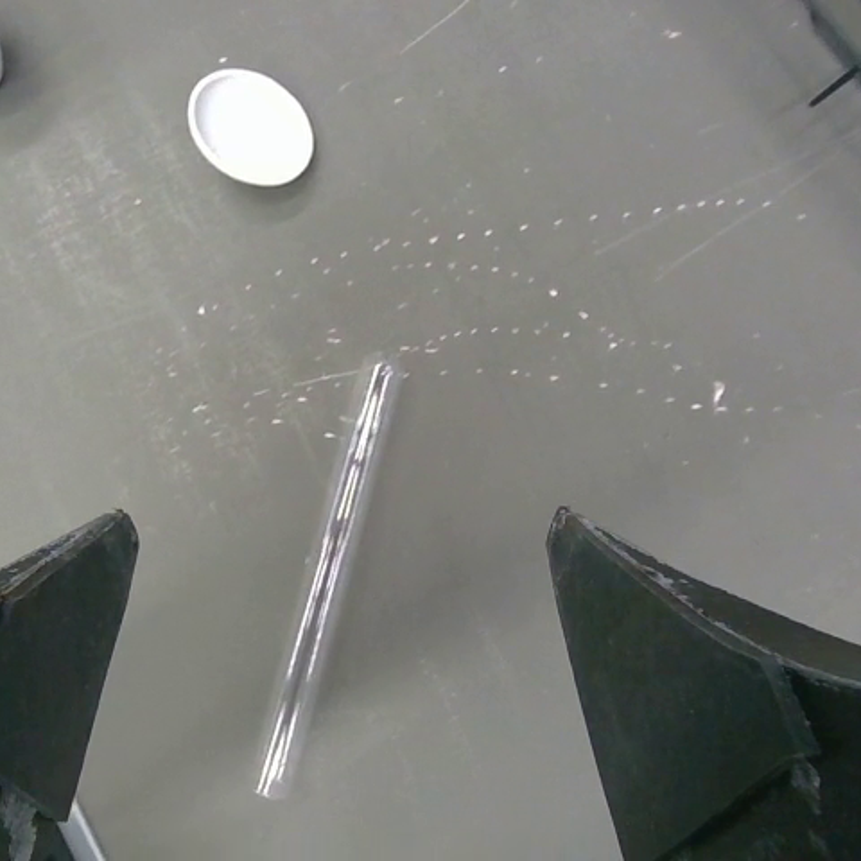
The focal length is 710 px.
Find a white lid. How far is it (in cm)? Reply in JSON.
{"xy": [248, 126], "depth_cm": 29.1}
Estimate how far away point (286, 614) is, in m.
0.286
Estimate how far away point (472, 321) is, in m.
0.296
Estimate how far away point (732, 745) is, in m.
0.079
